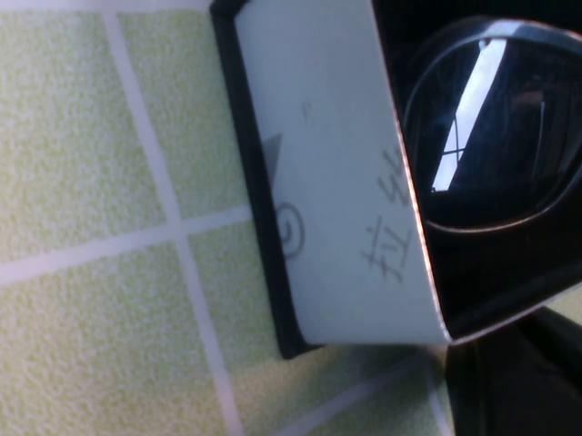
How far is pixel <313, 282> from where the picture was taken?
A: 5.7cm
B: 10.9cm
B

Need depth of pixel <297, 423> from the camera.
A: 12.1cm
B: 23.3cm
A

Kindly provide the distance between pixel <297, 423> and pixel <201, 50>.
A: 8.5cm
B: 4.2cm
A

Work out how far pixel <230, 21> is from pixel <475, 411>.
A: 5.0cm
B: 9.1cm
B

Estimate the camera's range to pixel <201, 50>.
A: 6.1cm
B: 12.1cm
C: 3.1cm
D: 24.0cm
B

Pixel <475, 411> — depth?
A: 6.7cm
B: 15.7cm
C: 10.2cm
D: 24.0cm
C

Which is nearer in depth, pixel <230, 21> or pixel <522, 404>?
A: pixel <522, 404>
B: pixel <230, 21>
A

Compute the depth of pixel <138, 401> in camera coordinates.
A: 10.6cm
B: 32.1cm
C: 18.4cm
A

